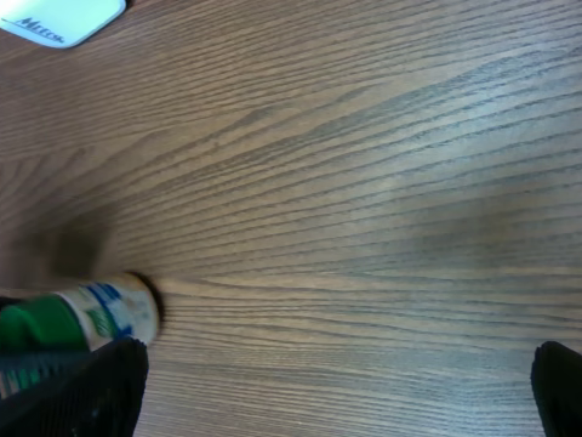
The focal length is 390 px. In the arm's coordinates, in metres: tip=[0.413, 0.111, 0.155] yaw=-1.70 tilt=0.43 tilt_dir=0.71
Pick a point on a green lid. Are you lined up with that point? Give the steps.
Green lid: pixel (39, 325)
Going straight down, the gripper lands at: (430, 237)
Error right in the image ≈ -0.235 m
Error up in the image ≈ -0.060 m
Image right, in the arm's axes = (cos(yaw), sin(yaw)) = (cos(-1.70), sin(-1.70)) = (-0.129, -0.992)
Image up, in the arm's axes = (-sin(yaw), cos(yaw)) = (0.992, -0.129)
Move = error right · image right + error up · image up = -0.235 · (-0.129, -0.992) + (-0.060) · (0.992, -0.129) = (-0.029, 0.241) m
Target = tip + move = (0.413, 0.111) + (-0.029, 0.241) = (0.384, 0.352) m
Distance to move = √((-0.029)² + 0.241²) = 0.243 m
Lined up (within 0.02 m)? 0.243 ≥ 0.02, so no
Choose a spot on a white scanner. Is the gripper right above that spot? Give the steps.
White scanner: pixel (55, 23)
Going straight down, the gripper lands at: (430, 237)
Error right in the image ≈ -0.281 m
Error up in the image ≈ 0.147 m
Image right, in the arm's axes = (cos(yaw), sin(yaw)) = (cos(-1.70), sin(-1.70)) = (-0.129, -0.992)
Image up, in the arm's axes = (-sin(yaw), cos(yaw)) = (0.992, -0.129)
Move = error right · image right + error up · image up = -0.281 · (-0.129, -0.992) + 0.147 · (0.992, -0.129) = (0.182, 0.260) m
Target = tip + move = (0.413, 0.111) + (0.182, 0.260) = (0.595, 0.371) m
Distance to move = √(0.182² + 0.260²) = 0.317 m
Lined up (within 0.02 m)? 0.317 ≥ 0.02, so no
